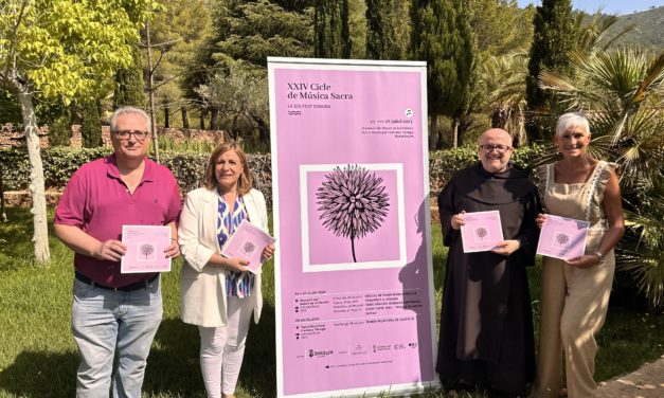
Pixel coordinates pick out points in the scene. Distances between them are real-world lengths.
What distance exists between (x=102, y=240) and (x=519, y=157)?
11853 millimetres

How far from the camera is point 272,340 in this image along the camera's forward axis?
4.91 meters

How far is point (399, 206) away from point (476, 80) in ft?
54.9

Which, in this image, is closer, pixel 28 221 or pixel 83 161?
pixel 28 221

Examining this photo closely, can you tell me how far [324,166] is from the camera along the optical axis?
3.59 metres

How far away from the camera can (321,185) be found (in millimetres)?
3578

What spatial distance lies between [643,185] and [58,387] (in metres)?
5.86

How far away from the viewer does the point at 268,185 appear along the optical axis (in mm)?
14117

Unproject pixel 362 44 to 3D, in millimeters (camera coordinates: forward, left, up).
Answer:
(26703, -1664, 8347)

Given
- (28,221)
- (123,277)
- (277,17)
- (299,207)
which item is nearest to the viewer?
(123,277)

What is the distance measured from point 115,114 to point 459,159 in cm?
1150

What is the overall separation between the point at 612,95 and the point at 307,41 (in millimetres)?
22268

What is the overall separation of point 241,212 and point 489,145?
174 cm

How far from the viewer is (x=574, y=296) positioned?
10.8ft

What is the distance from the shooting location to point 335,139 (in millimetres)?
3607

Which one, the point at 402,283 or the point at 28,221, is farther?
the point at 28,221

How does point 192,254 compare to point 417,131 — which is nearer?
point 192,254

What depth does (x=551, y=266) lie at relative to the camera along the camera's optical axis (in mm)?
3438

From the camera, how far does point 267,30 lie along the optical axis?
2581cm

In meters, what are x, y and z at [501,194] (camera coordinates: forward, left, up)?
(3.44, -1.18, 0.03)

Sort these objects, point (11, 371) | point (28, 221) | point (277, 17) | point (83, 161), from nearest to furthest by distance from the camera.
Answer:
point (11, 371) → point (28, 221) → point (83, 161) → point (277, 17)

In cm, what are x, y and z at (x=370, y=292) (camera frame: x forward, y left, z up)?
(368, -28, -70)

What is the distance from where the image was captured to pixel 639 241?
4.93 m
